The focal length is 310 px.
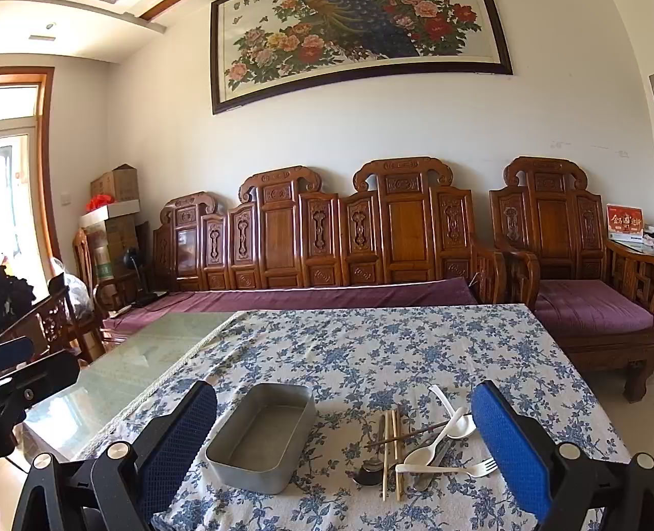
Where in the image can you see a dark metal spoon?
(371, 473)

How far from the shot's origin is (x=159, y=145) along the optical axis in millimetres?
1982

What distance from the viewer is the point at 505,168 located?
140.3 centimetres

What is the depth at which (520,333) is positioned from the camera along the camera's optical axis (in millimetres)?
686

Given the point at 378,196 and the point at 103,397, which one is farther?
the point at 378,196

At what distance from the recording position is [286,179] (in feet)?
5.724

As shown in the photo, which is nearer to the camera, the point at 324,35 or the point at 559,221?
the point at 559,221

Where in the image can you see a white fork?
(454, 468)

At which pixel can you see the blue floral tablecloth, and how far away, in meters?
(377, 352), 0.714 meters

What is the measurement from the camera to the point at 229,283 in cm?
187.8

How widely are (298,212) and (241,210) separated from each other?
0.383 metres

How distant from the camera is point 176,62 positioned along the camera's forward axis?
179.4 cm

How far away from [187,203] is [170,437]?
84.78 inches

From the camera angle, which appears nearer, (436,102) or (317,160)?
(436,102)

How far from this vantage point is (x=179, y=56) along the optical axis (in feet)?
5.828

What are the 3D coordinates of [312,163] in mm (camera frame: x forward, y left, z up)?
(1725, 85, 583)

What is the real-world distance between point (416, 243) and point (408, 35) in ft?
4.004

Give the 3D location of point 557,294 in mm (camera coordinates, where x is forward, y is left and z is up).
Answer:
(1077, -985, -100)

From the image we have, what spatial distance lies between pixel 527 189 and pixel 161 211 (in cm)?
234.7

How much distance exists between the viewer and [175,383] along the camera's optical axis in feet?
2.178

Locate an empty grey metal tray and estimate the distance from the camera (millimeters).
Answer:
[261, 435], 474 millimeters
